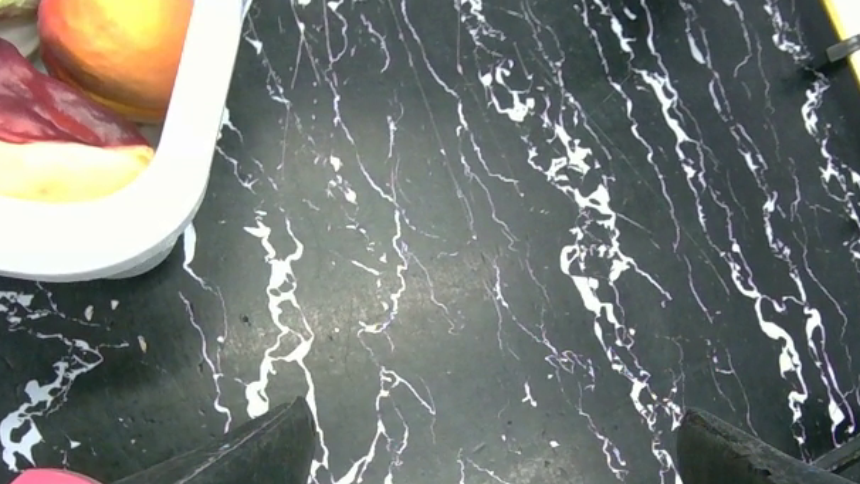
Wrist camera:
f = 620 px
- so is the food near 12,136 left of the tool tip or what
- Yep
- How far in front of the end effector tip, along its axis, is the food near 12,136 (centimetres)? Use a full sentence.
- The forward distance from the fingertips along the gripper's axis to the food near 12,136 is 12.5 centimetres.
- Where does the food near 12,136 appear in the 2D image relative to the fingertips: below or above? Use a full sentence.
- In the 2D image, the food near 12,136 is above the fingertips.
